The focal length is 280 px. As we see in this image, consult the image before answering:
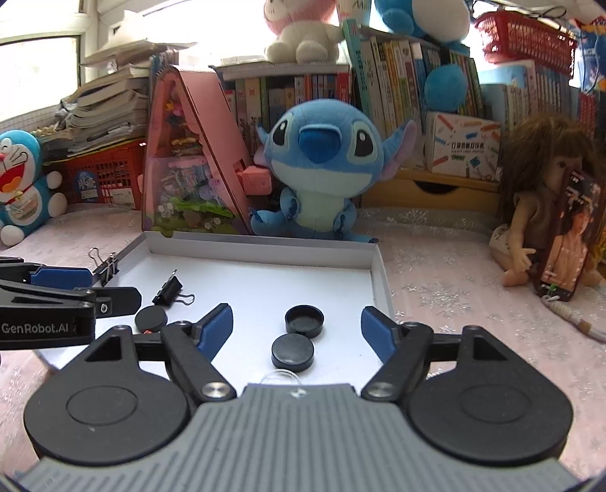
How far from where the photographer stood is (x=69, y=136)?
0.39m

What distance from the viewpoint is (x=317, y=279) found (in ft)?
0.99

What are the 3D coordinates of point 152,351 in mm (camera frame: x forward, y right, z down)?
(77, -47, 35)

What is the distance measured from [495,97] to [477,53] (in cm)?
15.7

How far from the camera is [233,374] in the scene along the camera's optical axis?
0.20 meters

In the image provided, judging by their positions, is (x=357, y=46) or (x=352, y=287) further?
(x=357, y=46)

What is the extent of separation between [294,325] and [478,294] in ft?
0.69

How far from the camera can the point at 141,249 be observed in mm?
334

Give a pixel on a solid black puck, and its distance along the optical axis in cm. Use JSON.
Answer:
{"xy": [292, 351], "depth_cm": 20.6}

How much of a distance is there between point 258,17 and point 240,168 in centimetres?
41.3

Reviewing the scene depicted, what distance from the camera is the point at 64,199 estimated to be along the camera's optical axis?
18.14 inches

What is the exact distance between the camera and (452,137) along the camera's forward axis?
0.36m

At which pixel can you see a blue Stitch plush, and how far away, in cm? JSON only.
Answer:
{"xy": [322, 167], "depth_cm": 30.4}

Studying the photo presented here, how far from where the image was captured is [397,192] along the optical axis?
406 mm

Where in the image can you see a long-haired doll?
[545,212]

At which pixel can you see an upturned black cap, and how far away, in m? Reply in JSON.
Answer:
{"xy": [304, 321], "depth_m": 0.239}

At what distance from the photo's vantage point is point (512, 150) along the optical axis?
288mm

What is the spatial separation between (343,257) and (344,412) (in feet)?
0.89

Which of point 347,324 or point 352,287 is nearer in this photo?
point 347,324

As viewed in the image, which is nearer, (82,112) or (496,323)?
(496,323)

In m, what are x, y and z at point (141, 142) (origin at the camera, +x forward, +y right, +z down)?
(0.433, -0.288, -0.179)
